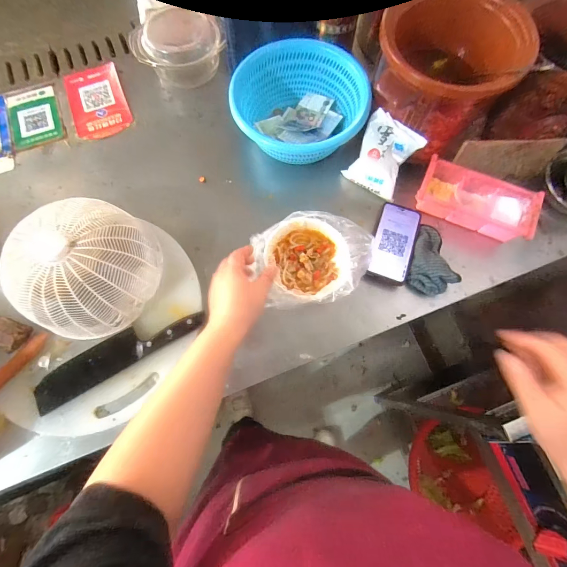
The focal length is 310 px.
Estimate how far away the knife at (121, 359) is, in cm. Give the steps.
Edge pixels: (36, 406), (204, 311)
Physical span across the line of sight: about 32.1 cm
Span in the image = sqrt((204 - 36)^2 + (406 - 311)^2) = 193 px
Distance from the camera = focal length * physical span / span in the image = 310 * 32.1 / 193 = 51.6 cm
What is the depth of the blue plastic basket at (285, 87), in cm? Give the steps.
Edge pixels: (228, 101), (372, 101)
Physical span across the line of sight: about 28.8 cm
Span in the image = 372 - 228 = 144 px
Distance from the camera = focal length * physical span / span in the image = 310 * 28.8 / 144 = 62.0 cm
